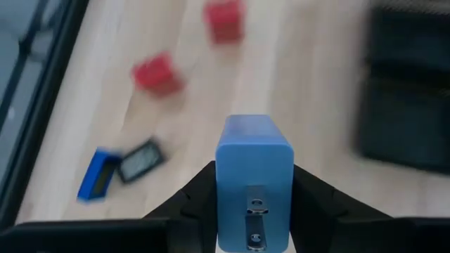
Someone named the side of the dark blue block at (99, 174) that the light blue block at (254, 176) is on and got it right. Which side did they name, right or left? right
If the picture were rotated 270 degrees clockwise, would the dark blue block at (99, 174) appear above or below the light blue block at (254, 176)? below
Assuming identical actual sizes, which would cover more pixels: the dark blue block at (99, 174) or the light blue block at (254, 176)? the light blue block
